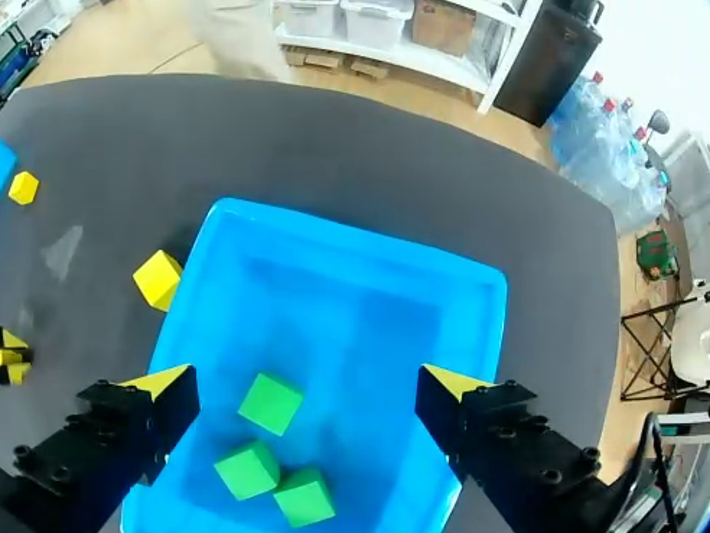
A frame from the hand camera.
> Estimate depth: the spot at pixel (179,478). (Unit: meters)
Close to 0.156 m.
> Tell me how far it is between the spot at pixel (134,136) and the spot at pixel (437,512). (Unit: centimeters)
Best guess: 41.3 cm.
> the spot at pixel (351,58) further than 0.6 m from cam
yes
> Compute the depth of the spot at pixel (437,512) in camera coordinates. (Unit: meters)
Roughly 0.115 m from the viewpoint.
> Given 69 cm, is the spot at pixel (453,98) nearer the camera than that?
no
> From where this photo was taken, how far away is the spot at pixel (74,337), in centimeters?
I'd estimate 18.2 cm.
